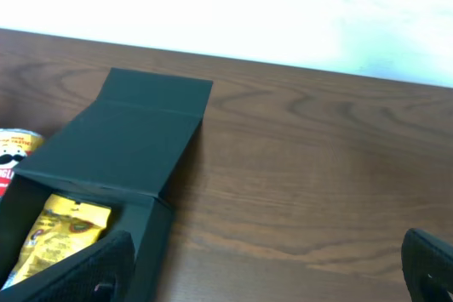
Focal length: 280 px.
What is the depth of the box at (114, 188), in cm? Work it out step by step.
Physical size ≈ 20.7 cm
Edges: (20, 163), (169, 204)
Size in pixels = √((169 − 20)² + (204 − 163)²) = 155 px
Depth = focal length × physical size / size in pixels = 280 × 20.7 / 155 = 37.4 cm
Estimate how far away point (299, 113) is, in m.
0.49
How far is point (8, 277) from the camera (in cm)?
36.0
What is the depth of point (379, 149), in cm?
46.5
